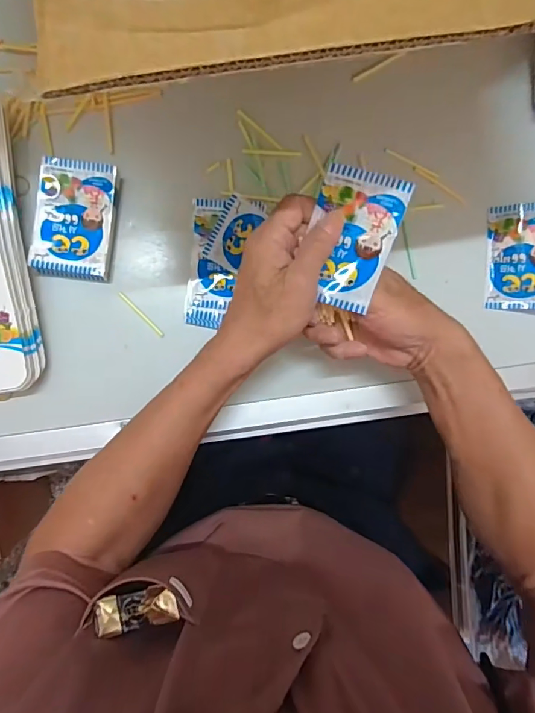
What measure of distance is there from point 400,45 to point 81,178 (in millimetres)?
315

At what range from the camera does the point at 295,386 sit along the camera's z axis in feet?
1.498

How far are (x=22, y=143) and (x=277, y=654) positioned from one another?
469mm

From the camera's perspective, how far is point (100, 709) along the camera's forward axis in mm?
231

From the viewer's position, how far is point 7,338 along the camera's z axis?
391mm

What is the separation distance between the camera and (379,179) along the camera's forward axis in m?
0.332

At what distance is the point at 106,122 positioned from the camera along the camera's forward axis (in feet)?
1.417

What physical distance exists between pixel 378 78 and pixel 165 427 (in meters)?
0.397

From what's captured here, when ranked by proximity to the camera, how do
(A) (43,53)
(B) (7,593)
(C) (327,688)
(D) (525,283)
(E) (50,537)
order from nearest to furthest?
(A) (43,53) → (C) (327,688) → (B) (7,593) → (E) (50,537) → (D) (525,283)

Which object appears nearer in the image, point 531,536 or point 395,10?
point 395,10

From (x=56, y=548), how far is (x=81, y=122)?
1.245ft

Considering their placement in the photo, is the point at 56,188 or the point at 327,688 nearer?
the point at 327,688

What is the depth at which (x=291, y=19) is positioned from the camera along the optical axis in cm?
20.4

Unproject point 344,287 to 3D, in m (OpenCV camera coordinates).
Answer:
(0.058, -0.052, 0.347)

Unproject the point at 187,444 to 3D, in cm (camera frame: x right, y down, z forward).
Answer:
(-6.4, 6.9, 36.1)

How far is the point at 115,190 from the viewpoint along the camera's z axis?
426mm

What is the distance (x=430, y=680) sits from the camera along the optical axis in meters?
0.236

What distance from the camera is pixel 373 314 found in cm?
34.2

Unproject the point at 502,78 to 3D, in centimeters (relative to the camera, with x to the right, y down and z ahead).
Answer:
(24.0, -28.5, 46.7)

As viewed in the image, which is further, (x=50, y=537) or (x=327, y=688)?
(x=50, y=537)

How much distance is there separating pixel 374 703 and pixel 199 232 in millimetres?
378

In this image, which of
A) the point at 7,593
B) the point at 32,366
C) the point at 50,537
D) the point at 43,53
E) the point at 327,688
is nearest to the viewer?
the point at 43,53

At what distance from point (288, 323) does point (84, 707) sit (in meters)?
0.247
